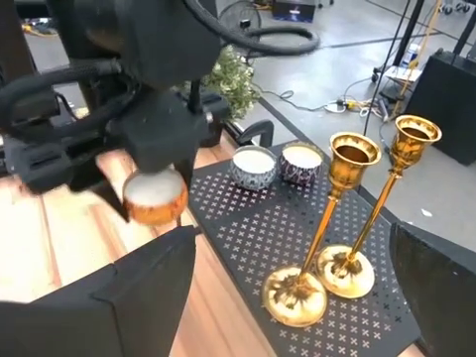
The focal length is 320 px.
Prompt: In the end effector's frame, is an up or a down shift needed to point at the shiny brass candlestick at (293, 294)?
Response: You'd move down.

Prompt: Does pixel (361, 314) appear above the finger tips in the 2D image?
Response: No.

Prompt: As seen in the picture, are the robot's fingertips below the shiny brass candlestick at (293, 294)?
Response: No.

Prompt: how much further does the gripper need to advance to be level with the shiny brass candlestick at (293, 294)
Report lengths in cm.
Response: Still 16.8cm.

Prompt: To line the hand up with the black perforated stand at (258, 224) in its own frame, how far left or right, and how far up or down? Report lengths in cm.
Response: Shift 1.9cm left and 13.5cm down.

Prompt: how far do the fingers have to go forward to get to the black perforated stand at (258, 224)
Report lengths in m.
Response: That'd be 0.257m.

